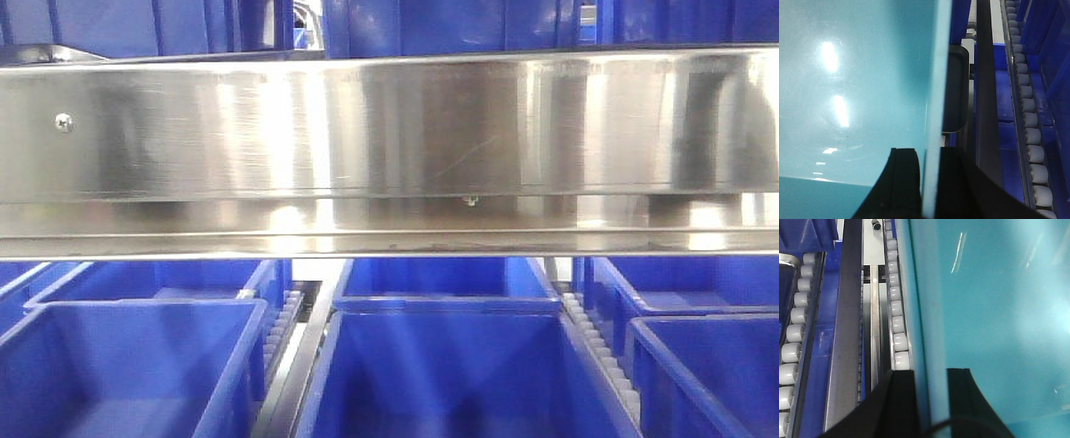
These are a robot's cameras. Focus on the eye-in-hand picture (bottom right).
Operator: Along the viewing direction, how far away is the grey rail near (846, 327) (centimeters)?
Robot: ~39 centimeters
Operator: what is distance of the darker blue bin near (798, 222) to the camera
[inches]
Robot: ~18 inches
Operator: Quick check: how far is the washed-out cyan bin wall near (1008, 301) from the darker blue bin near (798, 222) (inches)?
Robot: ~16 inches
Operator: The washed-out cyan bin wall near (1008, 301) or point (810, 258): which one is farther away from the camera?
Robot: point (810, 258)
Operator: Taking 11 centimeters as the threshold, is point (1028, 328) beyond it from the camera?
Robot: yes
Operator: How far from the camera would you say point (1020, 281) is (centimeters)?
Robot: ~21 centimeters
